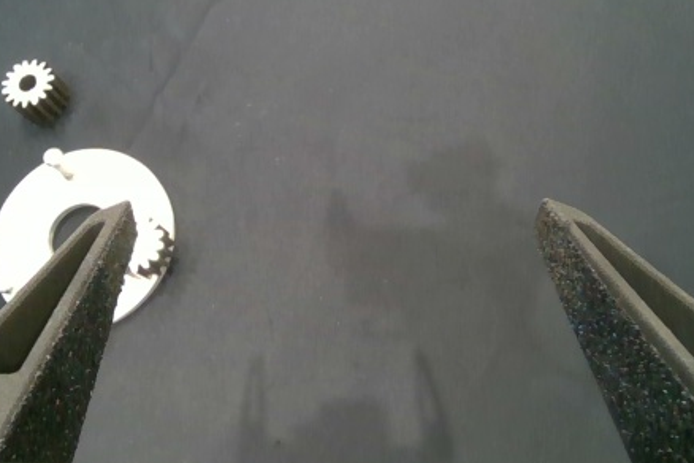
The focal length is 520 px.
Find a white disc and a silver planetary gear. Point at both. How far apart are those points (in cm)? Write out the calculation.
White disc: at (95, 176), depth: about 39.1 cm
Silver planetary gear: at (156, 241), depth: about 36.8 cm
Offset in the image plane: about 7.2 cm
Depth offset = 39.1 - 36.8 = 2.3 cm
Straight-line distance = sqrt(offset in the image plane^2 + depth offset^2) = sqrt(7.2^2 + 2.3^2) = 7.6 cm
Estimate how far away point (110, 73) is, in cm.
42.6
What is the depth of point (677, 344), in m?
0.081
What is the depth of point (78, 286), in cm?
9.5
